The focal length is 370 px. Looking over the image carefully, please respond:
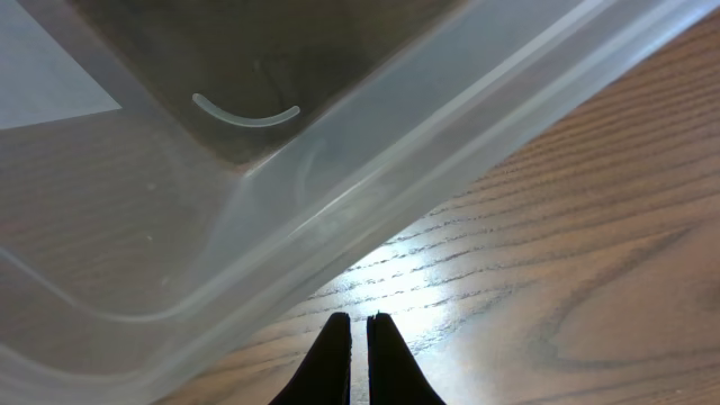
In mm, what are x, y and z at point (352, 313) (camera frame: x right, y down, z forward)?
(-5, 51, 168)

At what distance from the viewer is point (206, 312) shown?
0.170 metres

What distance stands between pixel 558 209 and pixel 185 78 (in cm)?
16.1

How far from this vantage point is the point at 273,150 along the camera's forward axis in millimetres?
143

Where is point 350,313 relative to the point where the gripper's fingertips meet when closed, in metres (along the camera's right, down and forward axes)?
(-0.005, 0.017, 0.073)

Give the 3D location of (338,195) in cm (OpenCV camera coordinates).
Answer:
(-1.1, -0.3, 15.7)

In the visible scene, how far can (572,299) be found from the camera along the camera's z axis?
175 millimetres

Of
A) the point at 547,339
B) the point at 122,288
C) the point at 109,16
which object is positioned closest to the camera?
the point at 109,16

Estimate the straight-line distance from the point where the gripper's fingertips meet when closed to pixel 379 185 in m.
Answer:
0.075

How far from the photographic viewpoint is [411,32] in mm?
134

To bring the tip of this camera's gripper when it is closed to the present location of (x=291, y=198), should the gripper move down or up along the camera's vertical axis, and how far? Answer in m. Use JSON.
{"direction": "up", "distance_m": 0.036}

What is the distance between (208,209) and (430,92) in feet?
0.331

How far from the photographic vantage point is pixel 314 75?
5.34 inches

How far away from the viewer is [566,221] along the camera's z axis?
162mm

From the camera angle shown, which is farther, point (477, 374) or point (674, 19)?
point (477, 374)

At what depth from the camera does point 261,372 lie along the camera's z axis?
0.175m

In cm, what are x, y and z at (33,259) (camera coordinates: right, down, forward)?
(-13.5, 2.3, 14.9)

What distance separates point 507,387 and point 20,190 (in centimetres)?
23.7

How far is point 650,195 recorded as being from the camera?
16.2 centimetres

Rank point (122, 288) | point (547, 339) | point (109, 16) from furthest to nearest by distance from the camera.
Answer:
point (547, 339) > point (122, 288) > point (109, 16)

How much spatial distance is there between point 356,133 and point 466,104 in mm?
46

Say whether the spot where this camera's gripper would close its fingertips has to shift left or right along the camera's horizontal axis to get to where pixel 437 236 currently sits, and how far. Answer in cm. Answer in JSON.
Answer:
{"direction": "right", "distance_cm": 3.3}

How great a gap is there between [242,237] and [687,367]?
24.1 cm

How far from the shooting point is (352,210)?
0.524 ft

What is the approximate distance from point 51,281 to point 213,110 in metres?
0.103

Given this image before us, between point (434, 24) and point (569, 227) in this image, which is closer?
point (434, 24)
